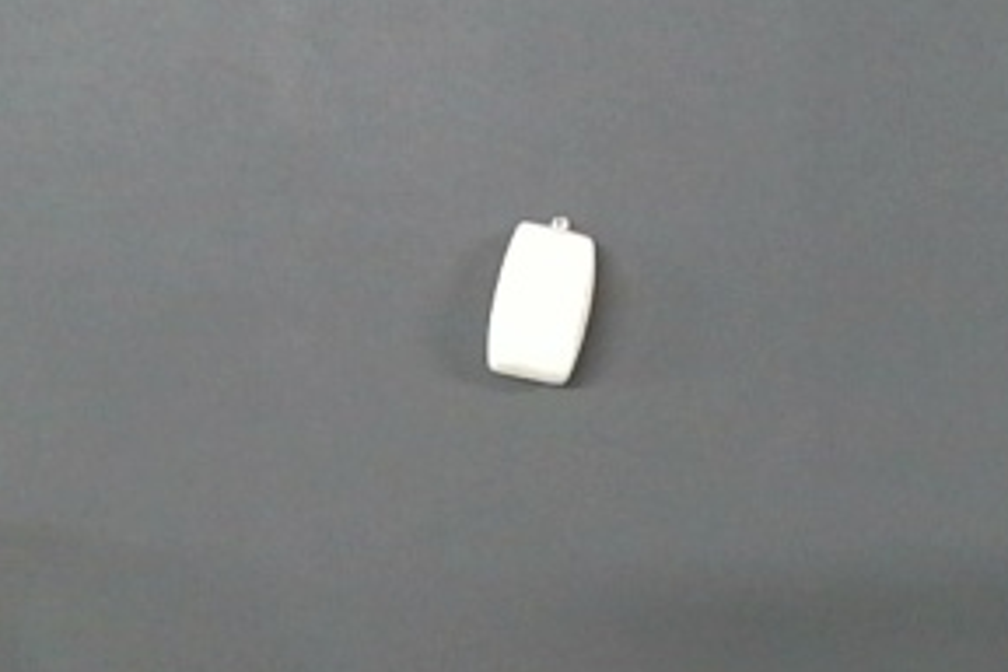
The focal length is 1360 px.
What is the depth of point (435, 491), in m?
0.582
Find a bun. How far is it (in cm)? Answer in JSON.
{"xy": [544, 302], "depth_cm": 54.0}
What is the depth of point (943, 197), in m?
0.560
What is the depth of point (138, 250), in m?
0.573
